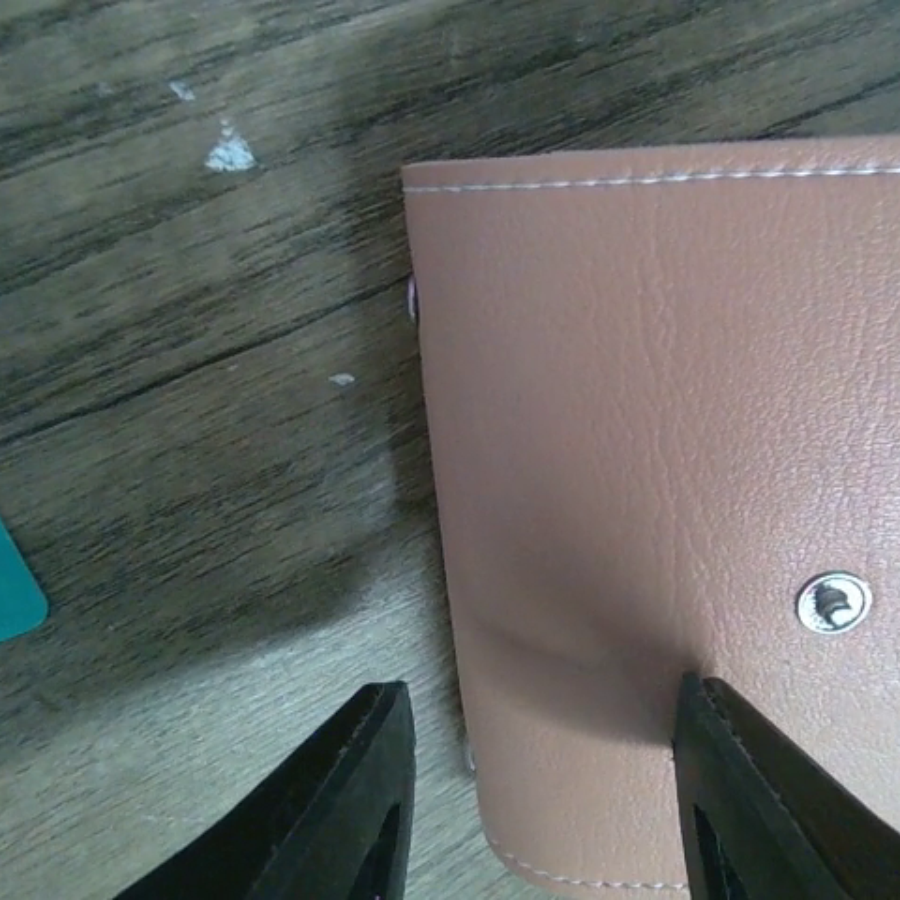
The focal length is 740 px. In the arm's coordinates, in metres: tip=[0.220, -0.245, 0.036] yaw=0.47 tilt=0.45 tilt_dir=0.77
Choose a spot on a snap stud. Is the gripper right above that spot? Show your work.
Snap stud: pixel (833, 602)
Spot straight below the gripper: (533, 705)
Offset right in the image ≈ 0.031 m
Offset up in the image ≈ 0.018 m
Image right, in the arm's axes = (cos(yaw), sin(yaw)) = (cos(0.47), sin(0.47)) = (0.892, 0.453)
Image up, in the arm's axes = (-sin(yaw), cos(yaw)) = (-0.453, 0.892)
Move = offset right × image right + offset up × image up = 0.031 × (0.892, 0.453) + 0.018 × (-0.453, 0.892) = (0.019, 0.030) m
Goal = tip + move = (0.220, -0.245) + (0.019, 0.030) = (0.239, -0.215) m
Distance to move = √(0.019² + 0.030²) = 0.036 m
Lined up (within 0.02 m)? 0.036 ≥ 0.02, so no
